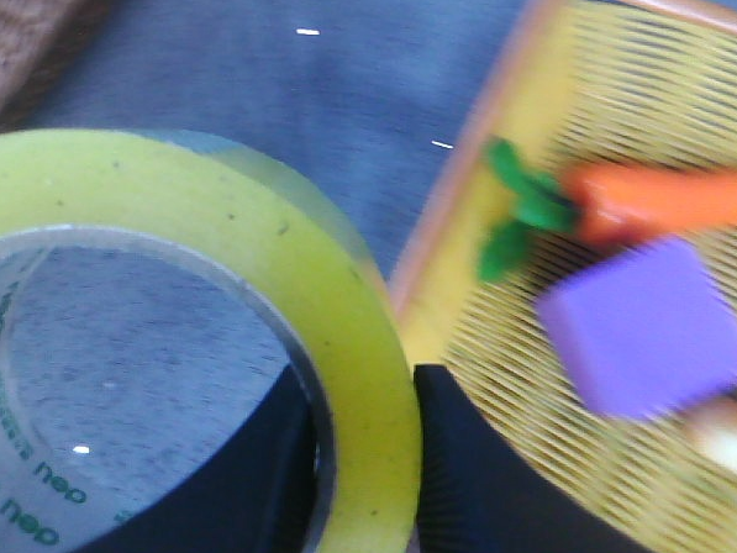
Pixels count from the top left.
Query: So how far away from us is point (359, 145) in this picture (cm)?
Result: Estimated at 36.2 cm.
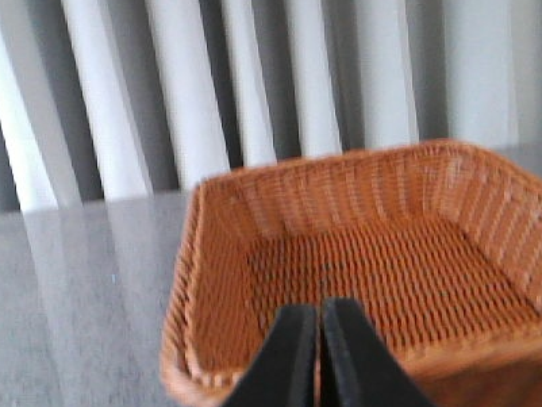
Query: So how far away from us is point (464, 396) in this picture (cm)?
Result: Estimated at 27.2 cm.
